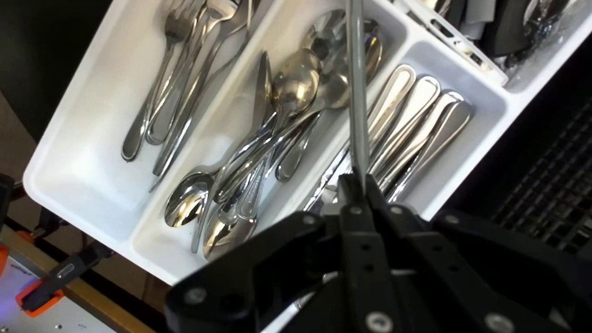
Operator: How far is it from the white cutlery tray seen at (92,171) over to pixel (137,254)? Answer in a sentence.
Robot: A straight line from the white cutlery tray seen at (92,171) to pixel (137,254) would be 9.1 cm long.
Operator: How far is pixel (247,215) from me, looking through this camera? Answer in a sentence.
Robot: Pixel (247,215) has a depth from the camera of 31.0 cm.
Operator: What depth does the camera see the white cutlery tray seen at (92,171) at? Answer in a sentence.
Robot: From the lens, the white cutlery tray seen at (92,171) is about 31.3 cm away.
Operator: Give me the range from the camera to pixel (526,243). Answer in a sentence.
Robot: The photo places pixel (526,243) at a depth of 10.6 cm.
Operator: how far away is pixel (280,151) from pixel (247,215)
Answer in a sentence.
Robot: The actual distance between pixel (247,215) and pixel (280,151) is close to 6.7 cm.
